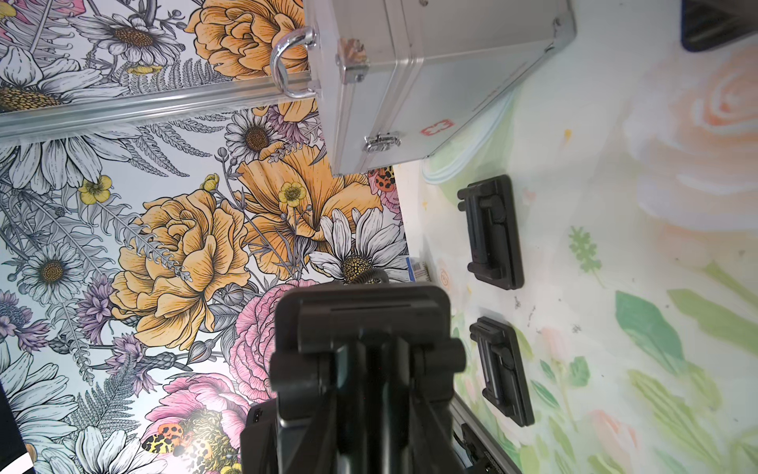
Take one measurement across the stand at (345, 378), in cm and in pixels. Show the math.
True span ≈ 6.4 cm
Edge pixels: (270, 378), (453, 378)
Span in pixels = 453 − 270 = 183 px
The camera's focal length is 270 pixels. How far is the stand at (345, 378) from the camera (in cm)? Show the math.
Distance from the camera = focal length × true span / span in pixels = 270 × 6.4 / 183 = 9.4 cm
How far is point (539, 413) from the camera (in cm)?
30.7
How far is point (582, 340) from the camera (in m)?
0.23
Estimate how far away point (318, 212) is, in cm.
66.5
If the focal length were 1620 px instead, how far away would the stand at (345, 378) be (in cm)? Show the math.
Distance from the camera = focal length × true span / span in pixels = 1620 × 6.4 / 183 = 56.7 cm
